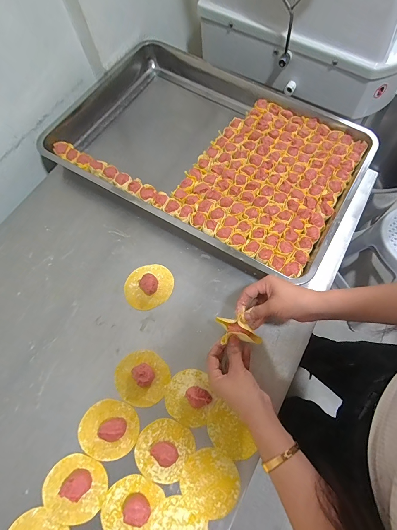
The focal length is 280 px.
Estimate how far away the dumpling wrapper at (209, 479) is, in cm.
40.5
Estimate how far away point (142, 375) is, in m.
0.428
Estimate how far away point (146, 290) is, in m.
0.483
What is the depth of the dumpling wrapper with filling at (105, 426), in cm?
41.2
